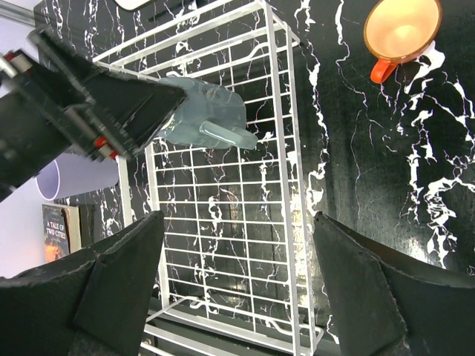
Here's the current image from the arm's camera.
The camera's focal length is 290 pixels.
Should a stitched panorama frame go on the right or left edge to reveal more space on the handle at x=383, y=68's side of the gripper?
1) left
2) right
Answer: 2
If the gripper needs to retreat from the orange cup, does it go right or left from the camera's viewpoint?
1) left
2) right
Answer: 1
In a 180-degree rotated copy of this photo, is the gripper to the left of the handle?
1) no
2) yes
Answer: 1
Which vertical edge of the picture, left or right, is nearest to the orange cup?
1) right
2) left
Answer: 1
